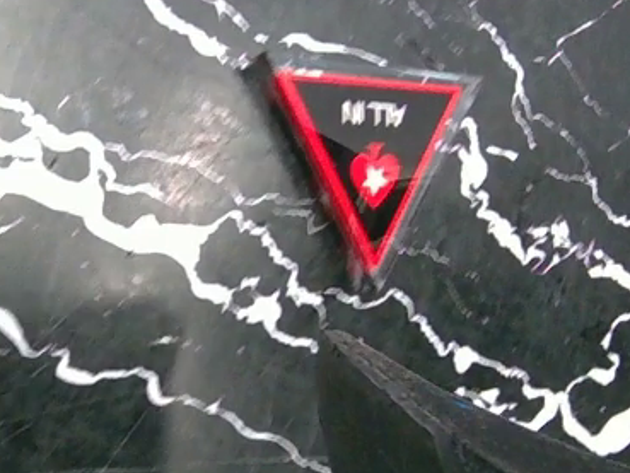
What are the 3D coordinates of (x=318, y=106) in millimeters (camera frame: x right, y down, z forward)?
(0, -34, 200)

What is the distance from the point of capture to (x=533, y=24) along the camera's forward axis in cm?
25.1

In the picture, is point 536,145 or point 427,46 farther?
point 536,145

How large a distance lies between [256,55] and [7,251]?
0.08m

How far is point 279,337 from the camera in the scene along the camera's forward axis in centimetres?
20.1

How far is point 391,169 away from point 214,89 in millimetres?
54

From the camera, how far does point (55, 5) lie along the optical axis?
0.17 m

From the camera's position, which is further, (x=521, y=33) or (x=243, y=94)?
(x=521, y=33)

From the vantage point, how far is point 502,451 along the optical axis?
0.294ft

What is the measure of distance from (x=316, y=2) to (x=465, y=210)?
0.249 feet

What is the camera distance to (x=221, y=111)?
0.19m

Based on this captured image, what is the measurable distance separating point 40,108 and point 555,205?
16.5 cm

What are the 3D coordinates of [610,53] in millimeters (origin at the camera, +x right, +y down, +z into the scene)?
(93, -59, 268)

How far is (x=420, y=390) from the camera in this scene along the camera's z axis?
0.11 meters

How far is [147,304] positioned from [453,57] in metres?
0.12

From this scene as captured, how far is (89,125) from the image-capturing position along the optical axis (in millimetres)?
174

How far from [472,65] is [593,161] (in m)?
0.06

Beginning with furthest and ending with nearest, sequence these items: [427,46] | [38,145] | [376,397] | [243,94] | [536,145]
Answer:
[536,145] → [427,46] → [243,94] → [38,145] → [376,397]

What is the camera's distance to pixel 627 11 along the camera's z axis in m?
0.27

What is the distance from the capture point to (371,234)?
0.21 m

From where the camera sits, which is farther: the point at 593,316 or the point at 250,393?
the point at 593,316

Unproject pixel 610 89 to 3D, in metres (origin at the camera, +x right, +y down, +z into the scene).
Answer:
(0.093, -0.047, 0.268)

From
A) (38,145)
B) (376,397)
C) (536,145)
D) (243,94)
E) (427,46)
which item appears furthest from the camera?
(536,145)
